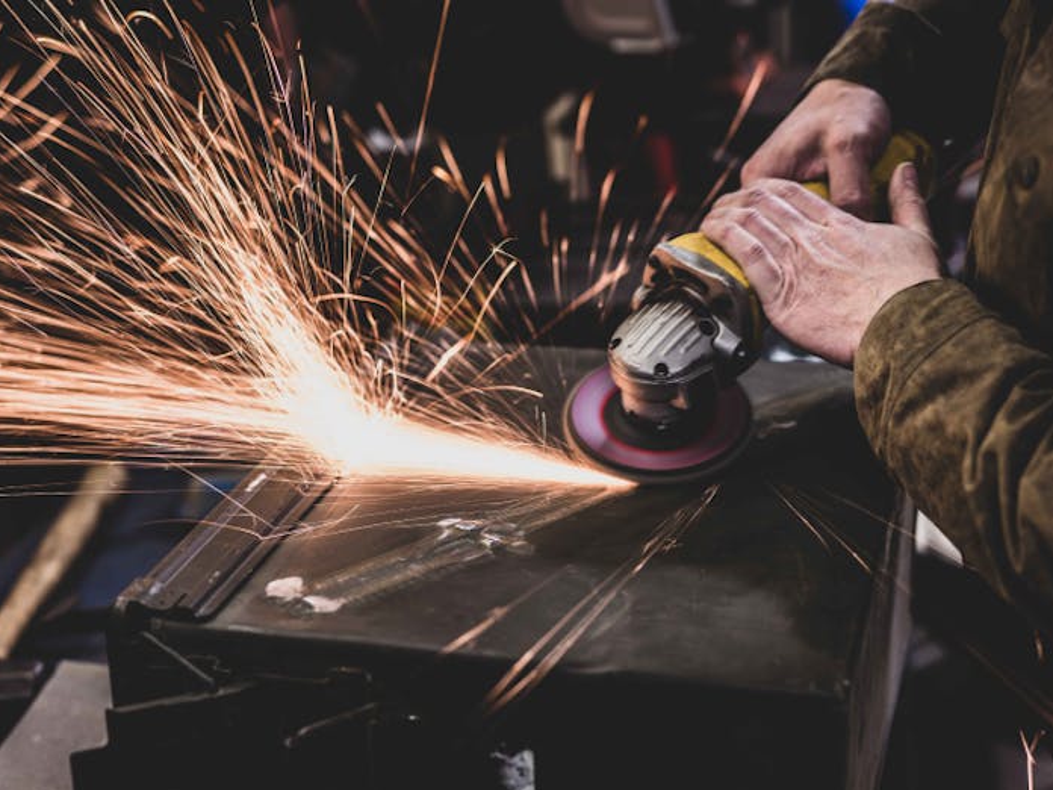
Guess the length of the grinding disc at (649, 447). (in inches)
4.7 in or so.

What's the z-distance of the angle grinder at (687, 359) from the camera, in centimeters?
About 93.9 cm from the camera.

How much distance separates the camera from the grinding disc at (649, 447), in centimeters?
The camera is 100.0 cm from the grinding disc at (649, 447).

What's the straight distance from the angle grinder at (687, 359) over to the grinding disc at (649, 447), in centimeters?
Roughly 8.4 cm.

